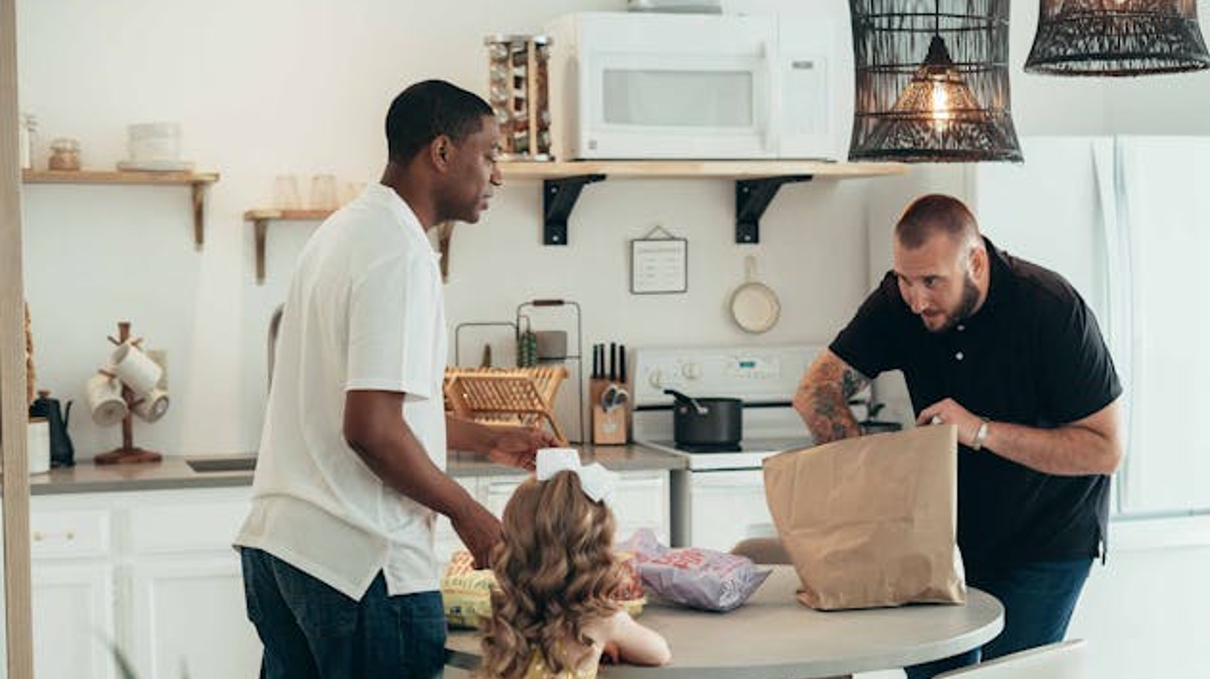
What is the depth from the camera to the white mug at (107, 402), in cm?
460.2
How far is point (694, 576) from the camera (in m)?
2.887
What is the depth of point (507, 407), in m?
3.793
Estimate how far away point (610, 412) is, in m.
5.008
